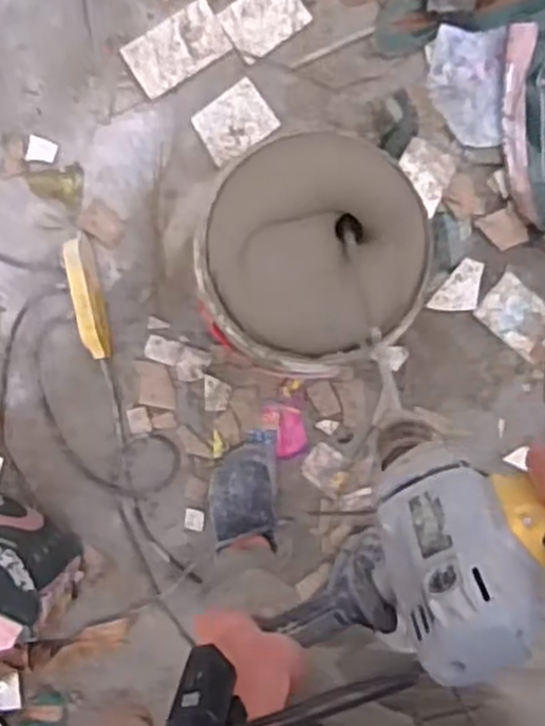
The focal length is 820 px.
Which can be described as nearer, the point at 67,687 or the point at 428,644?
the point at 428,644

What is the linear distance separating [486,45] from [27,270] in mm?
876

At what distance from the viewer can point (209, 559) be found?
1.39 metres

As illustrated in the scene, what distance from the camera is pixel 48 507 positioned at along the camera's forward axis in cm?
143.5

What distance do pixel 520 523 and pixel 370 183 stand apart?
0.66 meters

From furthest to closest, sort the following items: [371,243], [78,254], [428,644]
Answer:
[78,254] → [371,243] → [428,644]

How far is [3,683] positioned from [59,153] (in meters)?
0.93

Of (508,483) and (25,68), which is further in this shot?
(25,68)

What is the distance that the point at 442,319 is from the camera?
1.48 metres

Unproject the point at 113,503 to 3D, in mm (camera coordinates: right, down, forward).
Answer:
(-285, 253, 1443)

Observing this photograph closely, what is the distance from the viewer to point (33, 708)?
140.5cm

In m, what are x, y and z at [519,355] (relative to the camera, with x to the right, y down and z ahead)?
(0.446, -0.012, 1.492)

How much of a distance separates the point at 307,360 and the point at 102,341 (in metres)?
0.43

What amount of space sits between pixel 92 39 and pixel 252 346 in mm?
686

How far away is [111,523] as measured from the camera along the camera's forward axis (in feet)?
4.73

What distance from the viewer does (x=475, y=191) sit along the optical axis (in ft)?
4.92

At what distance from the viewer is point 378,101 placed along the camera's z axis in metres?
1.46

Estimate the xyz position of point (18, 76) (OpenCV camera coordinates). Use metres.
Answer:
(-0.433, -0.484, 1.440)

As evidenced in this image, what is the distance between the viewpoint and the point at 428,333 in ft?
4.87

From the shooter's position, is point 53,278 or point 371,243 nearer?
point 371,243

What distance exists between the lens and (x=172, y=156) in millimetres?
1453

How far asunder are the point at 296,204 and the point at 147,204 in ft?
1.37

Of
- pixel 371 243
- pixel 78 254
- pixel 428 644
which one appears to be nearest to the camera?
pixel 428 644
